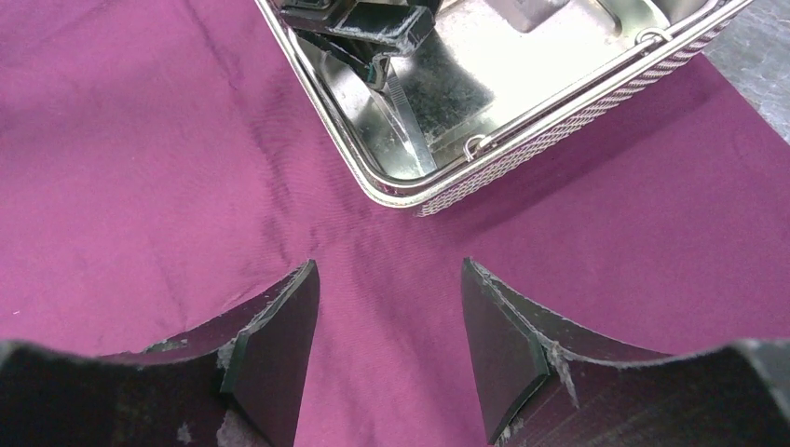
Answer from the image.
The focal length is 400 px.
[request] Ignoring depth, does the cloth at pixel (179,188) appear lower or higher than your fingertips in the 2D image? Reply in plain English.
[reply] In the 2D image, the cloth at pixel (179,188) appears higher than the fingertips.
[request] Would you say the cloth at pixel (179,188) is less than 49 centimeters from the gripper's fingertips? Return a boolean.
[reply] True
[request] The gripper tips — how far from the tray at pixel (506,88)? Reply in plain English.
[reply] The straight-line distance between the gripper tips and the tray is 19.6 centimeters.
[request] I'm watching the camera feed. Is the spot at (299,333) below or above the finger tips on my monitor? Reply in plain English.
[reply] The spot at (299,333) appears below the finger tips in the image.
